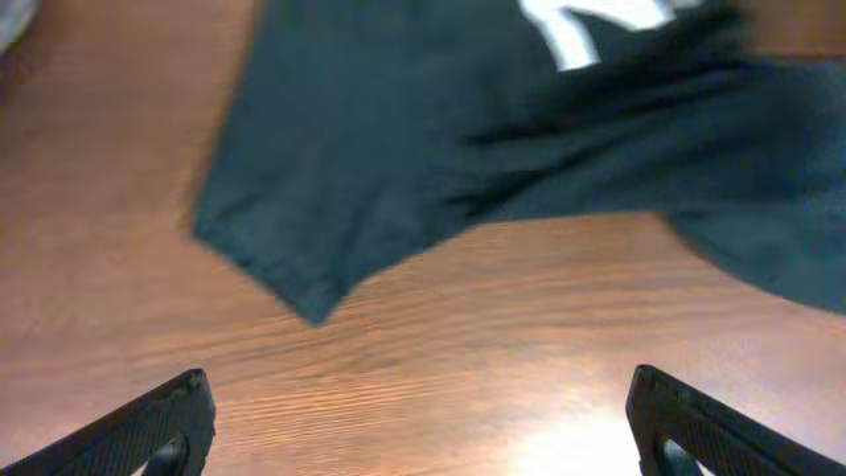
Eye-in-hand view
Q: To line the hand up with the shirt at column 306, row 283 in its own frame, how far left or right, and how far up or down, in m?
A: left by 0.065; down by 0.055
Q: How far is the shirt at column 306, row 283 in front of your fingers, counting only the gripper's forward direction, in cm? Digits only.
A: 13.2
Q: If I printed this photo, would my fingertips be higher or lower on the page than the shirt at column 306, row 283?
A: lower
